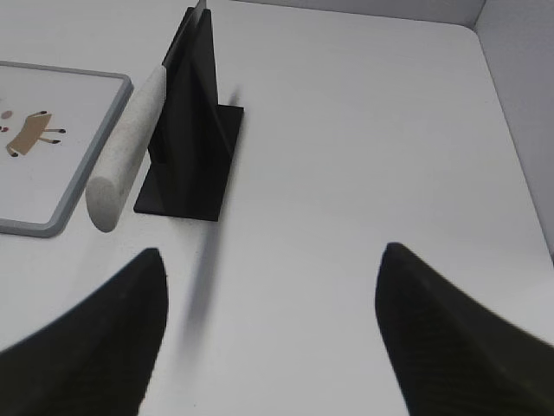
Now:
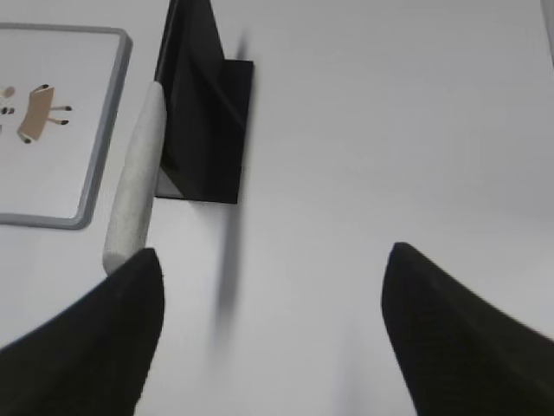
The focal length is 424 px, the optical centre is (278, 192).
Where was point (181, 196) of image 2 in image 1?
[162, 210]
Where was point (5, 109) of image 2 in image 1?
[0, 128]
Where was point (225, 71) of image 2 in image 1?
[217, 114]
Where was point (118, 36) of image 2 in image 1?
[121, 80]
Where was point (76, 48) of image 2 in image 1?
[80, 87]
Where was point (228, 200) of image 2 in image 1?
[209, 218]
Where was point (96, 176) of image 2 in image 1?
[77, 189]
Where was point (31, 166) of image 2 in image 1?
[12, 176]
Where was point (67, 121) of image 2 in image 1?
[58, 141]
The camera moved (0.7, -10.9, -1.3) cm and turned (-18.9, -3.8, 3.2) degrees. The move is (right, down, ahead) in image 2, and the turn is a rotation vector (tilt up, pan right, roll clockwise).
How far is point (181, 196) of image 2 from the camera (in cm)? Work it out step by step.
In image 1: (162, 210)
Lens distortion: small
With the camera's turn undone = (162, 210) rotated by (18.9, 3.8, -3.2) degrees = (185, 74)
Shift in y = 74 - 196 = -122 px
Pixels from centre = 74 - 192 = -118 px
Depth = (focal length · move down - pixels from centre · move ahead) / shift = (424 · (-10.9) - (-118) · (-1.3)) / (-122) = (-4621.6 - 153.4) / (-122) = -4775 / (-122) = 39.1 cm
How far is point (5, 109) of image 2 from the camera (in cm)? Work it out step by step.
In image 1: (0, 128)
Lens distortion: small
With the camera's turn undone = (0, 128) rotated by (18.9, 3.8, -3.2) degrees = (5, -5)
Shift in y = -5 - 109 = -114 px
Pixels from centre = -5 - 192 = -197 px
Depth = (focal length · move down - pixels from centre · move ahead) / shift = (424 · (-10.9) - (-197) · (-1.3)) / (-114) = (-4621.6 - 256.1) / (-114) = -4877.7 / (-114) = 42.8 cm
